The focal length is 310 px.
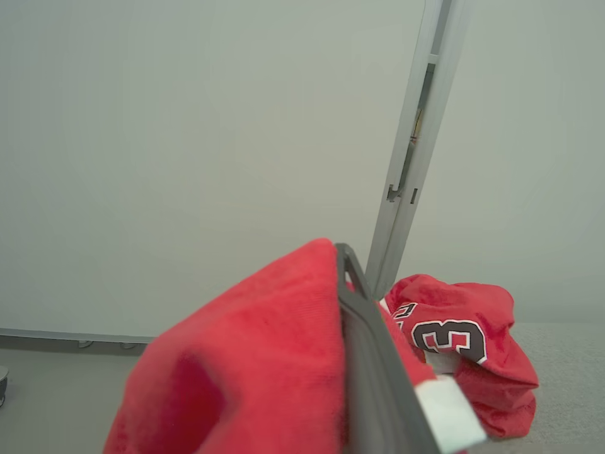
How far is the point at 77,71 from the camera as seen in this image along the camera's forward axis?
0.52 meters

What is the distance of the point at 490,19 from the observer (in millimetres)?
531

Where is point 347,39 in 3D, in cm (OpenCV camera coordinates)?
(8.0, -33.4, 53.9)

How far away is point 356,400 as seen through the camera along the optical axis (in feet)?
0.19

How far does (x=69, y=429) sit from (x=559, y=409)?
0.80 meters

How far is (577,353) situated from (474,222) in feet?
1.14

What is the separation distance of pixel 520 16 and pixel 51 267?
1.05m

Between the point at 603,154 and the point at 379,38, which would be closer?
the point at 379,38

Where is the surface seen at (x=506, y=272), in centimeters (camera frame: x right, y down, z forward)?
(51.1, 11.4, 74.0)

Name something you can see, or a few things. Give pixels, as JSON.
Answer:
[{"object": "red cloth", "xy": [257, 360]}]

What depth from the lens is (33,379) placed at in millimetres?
680

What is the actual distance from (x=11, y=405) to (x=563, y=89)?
129.0 cm

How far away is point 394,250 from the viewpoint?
710 mm

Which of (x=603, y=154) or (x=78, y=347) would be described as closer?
(x=603, y=154)

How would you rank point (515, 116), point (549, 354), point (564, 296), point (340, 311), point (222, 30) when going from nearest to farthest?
point (340, 311) → point (549, 354) → point (222, 30) → point (515, 116) → point (564, 296)

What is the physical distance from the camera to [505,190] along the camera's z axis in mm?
660

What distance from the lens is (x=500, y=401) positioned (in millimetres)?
261

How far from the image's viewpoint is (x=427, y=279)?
384mm
